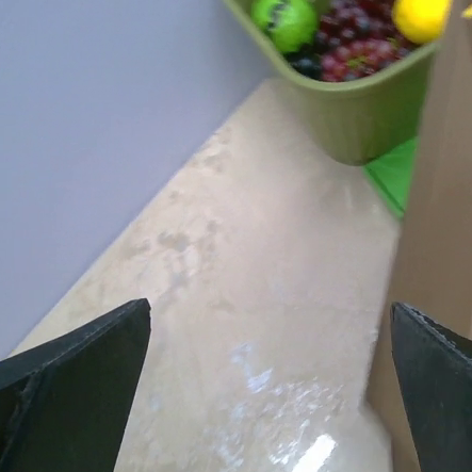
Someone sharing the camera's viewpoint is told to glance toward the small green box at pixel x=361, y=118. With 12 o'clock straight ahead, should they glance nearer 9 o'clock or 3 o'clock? 3 o'clock
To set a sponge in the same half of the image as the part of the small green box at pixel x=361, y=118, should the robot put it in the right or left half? Right
